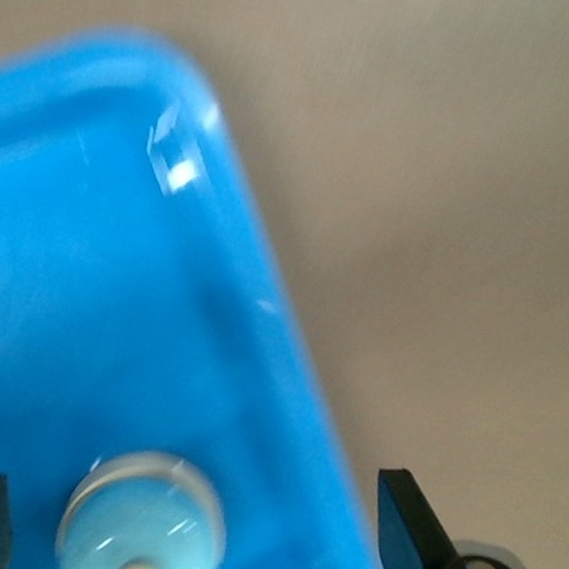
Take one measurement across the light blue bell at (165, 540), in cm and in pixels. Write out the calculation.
Actual size ≈ 6.3 cm
Opposite edges: (57, 555), (226, 533)
Size in the image = √((226 - 57)² + (555 - 533)²) = 170 px
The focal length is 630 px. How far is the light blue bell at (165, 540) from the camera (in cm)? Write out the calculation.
Depth = focal length · actual size / size in the image = 630 · 6.3 / 170 = 23.3 cm
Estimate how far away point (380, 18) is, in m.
0.24
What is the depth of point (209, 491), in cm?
24.6
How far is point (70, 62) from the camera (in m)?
0.20
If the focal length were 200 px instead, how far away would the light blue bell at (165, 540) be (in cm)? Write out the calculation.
Depth = focal length · actual size / size in the image = 200 · 6.3 / 170 = 7.4 cm
